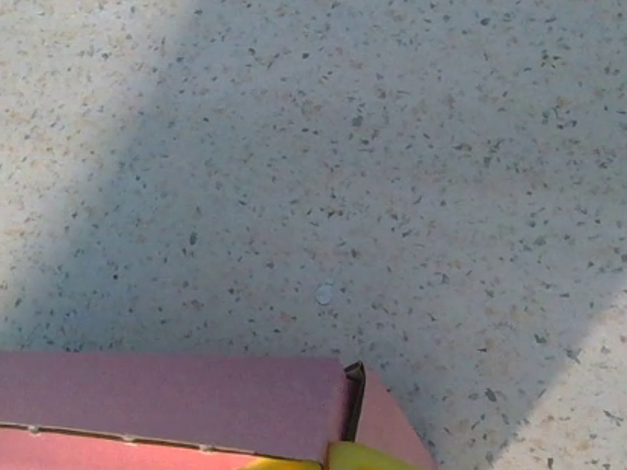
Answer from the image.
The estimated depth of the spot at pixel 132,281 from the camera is 26.2 centimeters.
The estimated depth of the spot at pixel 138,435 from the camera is 9.7 centimeters.
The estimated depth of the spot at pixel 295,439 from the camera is 9.0 centimeters.
